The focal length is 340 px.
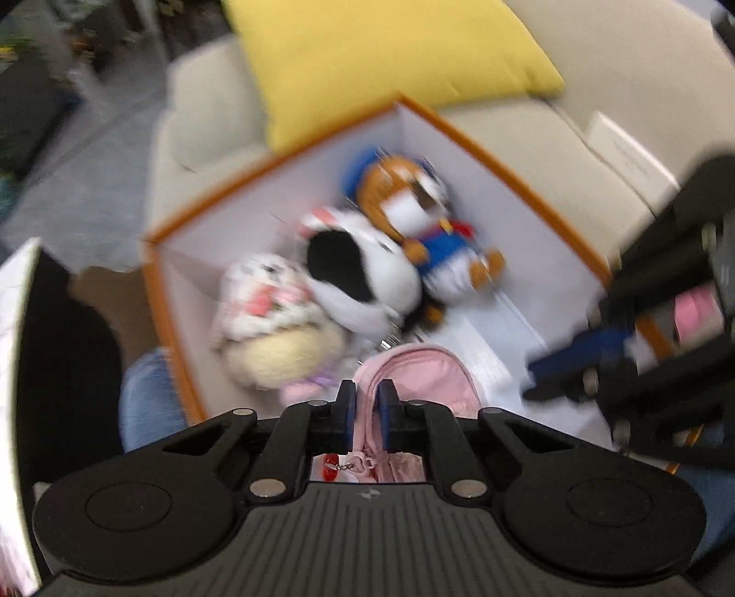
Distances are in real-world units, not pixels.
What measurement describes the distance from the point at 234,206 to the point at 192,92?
1.253 feet

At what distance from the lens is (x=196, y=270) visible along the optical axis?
0.250 meters

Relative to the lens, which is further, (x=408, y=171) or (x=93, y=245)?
(x=93, y=245)

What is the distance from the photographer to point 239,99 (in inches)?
16.30

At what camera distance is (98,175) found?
3.685ft

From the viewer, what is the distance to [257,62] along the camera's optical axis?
33.6 centimetres

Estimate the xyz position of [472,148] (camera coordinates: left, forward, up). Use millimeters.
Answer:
(-61, 175, 92)

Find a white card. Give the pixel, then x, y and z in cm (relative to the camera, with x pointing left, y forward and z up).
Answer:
[630, 153], at (-32.9, 29.9, 19.3)

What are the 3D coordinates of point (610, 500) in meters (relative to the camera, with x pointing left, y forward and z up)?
(-0.048, 0.046, -0.038)

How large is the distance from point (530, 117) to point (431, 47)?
0.559 ft

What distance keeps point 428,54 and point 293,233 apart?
11.46 inches

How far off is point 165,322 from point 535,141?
0.441 m

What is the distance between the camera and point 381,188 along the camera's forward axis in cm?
22.0

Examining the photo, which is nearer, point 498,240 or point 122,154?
point 498,240

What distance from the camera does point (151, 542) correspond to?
0.124ft

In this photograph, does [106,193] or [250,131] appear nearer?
[250,131]

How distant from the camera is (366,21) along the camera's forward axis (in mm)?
313

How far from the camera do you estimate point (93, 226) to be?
0.954m
